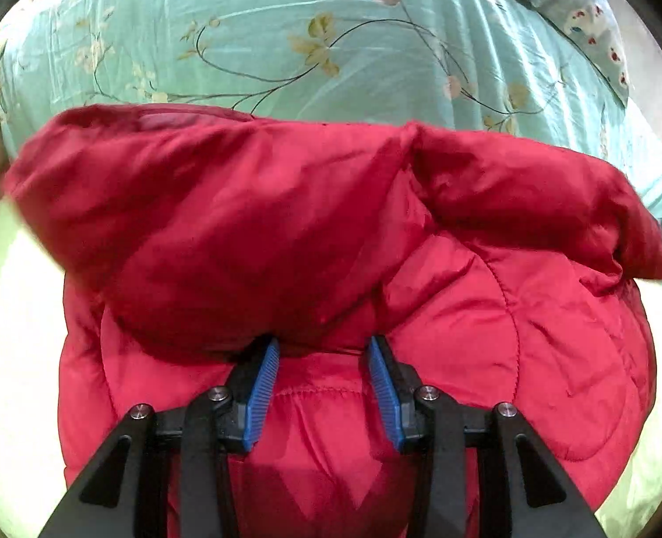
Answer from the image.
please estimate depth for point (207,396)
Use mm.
Approximately 67 mm.
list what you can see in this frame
quilted red item, floral teal fabric, patterned fabric at top right, pale green fabric, two gripper fingers
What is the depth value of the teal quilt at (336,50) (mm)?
Approximately 181 mm.
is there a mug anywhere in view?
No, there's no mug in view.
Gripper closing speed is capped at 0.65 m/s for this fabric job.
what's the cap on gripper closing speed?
0.65 m/s
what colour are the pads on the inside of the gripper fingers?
blue
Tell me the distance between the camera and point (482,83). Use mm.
Approximately 207 mm.
